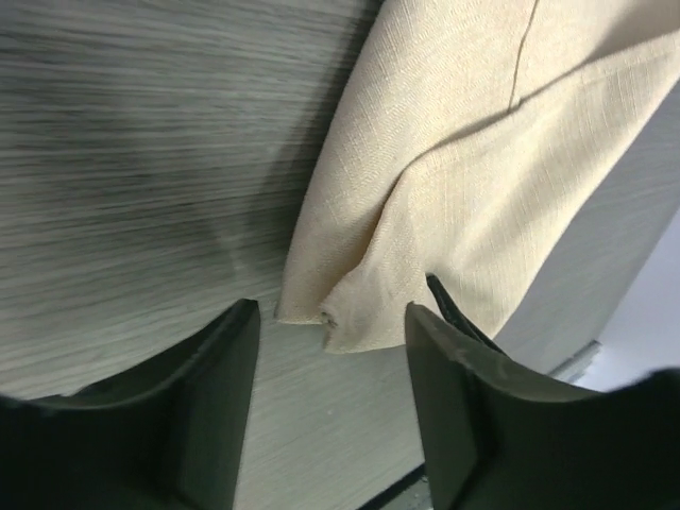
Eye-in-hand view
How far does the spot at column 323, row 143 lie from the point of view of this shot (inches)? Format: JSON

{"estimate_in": 6.1}

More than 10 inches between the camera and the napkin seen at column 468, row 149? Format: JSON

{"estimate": false}

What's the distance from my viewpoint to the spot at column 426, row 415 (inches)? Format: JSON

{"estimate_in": 4.4}

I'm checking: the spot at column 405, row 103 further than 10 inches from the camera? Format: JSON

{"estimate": false}

